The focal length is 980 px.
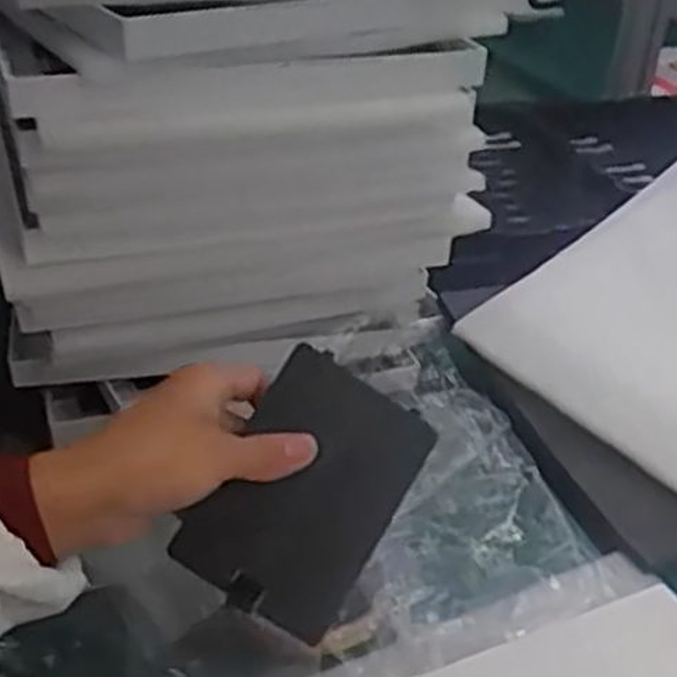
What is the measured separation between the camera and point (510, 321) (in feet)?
2.21

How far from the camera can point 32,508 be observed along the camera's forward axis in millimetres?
403

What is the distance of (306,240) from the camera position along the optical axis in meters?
0.56

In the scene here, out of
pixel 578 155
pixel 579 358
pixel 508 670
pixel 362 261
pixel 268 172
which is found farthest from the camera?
pixel 578 155

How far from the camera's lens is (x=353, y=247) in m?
0.58

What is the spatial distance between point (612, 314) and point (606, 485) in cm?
15.4

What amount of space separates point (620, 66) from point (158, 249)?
0.82 metres

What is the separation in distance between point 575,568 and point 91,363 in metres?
0.31

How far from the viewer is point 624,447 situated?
603 mm

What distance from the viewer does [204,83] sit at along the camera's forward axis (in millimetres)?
490

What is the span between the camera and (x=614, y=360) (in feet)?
2.14

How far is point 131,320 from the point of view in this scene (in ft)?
1.90

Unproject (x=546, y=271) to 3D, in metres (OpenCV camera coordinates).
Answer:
(0.154, -0.050, 0.727)

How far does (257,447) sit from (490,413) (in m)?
0.21

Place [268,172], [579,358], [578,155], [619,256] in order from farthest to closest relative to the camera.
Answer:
1. [578,155]
2. [619,256]
3. [579,358]
4. [268,172]

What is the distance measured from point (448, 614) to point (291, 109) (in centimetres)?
27.2

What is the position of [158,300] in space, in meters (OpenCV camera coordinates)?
(-0.104, -0.022, 0.563)

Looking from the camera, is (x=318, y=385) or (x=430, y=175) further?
(x=430, y=175)

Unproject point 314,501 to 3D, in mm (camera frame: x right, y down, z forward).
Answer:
(-11, 78, 468)

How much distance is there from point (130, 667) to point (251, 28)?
321mm

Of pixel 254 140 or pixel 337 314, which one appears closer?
pixel 254 140

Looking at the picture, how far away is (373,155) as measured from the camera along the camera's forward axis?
0.53m
